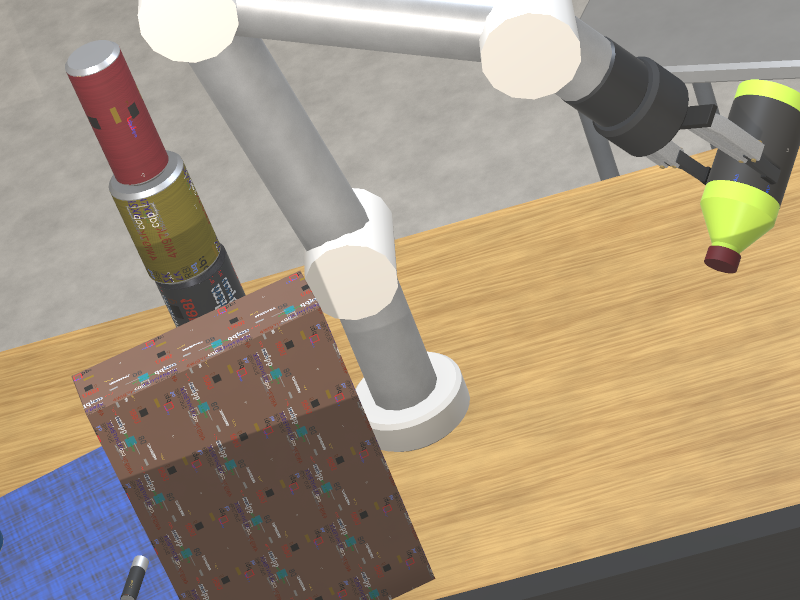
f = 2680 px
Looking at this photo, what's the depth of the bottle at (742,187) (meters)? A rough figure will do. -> 2.3
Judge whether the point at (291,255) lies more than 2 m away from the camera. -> yes
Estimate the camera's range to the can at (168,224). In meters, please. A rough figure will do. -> 2.5
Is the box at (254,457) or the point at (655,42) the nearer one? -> box at (254,457)
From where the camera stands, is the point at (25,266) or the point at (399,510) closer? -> point at (399,510)
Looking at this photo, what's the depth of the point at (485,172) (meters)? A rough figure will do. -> 4.4
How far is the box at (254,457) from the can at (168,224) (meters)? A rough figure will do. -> 0.4
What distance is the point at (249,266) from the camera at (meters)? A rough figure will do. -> 4.4
